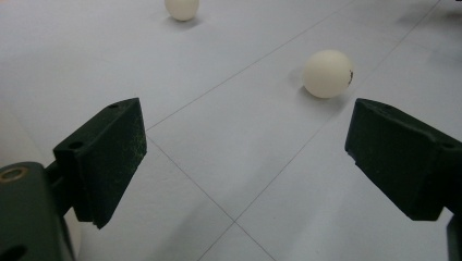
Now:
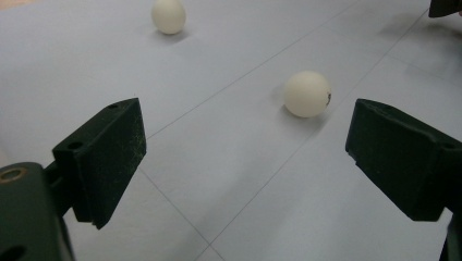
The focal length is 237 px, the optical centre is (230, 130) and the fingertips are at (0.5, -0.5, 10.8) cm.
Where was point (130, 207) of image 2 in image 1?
[150, 184]
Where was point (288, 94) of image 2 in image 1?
[307, 74]
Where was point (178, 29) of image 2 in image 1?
[191, 16]
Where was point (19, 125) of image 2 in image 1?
[34, 106]
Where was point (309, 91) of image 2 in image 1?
[330, 70]
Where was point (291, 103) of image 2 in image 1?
[311, 84]
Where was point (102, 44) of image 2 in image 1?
[115, 30]
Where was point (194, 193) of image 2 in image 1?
[215, 171]
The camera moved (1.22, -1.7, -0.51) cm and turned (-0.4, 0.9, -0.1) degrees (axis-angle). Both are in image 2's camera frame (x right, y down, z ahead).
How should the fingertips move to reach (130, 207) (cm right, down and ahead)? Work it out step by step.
Same point in image 1: (150, 184)
Lens distortion: small
With the camera's turn undone = (150, 184) rotated by (0.4, -0.9, 0.1) degrees = (146, 182)
Shift in y = 182 - 207 = -25 px
Pixels from centre = 182 - 130 = 52 px
Depth = (focal length * move down - pixels from centre * move ahead) / shift = (237 * (-1.7) - 52 * (-0.51)) / (-25) = (-402.9 - (-26.52)) / (-25) = -376.38 / (-25) = 15.1 cm
Right of the camera = (x - centre x) * depth / focal length = (130 - 230) * 15.1 / 237 = -6.4 cm
Down from the camera = (y - centre y) * depth / focal length = (207 - 130) * 15.1 / 237 = 4.9 cm
Offset = (right, down, depth) - fingertips = (-6.4, 4.9, 15.1) - (0.5, -0.5, 10.8) = (-6.9, 5.4, 4.3) cm
Is that point where the fingertips would close? no
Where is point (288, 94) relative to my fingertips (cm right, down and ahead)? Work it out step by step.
Same point in image 1: (307, 74)
Lens distortion: small
With the camera's turn undone = (307, 74) rotated by (0.4, -0.9, 0.1) degrees = (303, 73)
Shift in y = 73 - 94 = -21 px
Pixels from centre = 73 - 130 = -57 px
Depth = (focal length * move down - pixels from centre * move ahead) / shift = (237 * (-1.7) - (-57) * (-0.51)) / (-21) = (-402.9 - 29.07) / (-21) = -431.97 / (-21) = 20.6 cm
Right of the camera = (x - centre x) * depth / focal length = (288 - 230) * 20.6 / 237 = 5.0 cm
Down from the camera = (y - centre y) * depth / focal length = (94 - 130) * 20.6 / 237 = -3.1 cm
Offset = (right, down, depth) - fingertips = (5.0, -3.1, 20.6) - (0.5, -0.5, 10.8) = (4.5, -2.6, 9.8) cm
Is that point where the fingertips would close? no
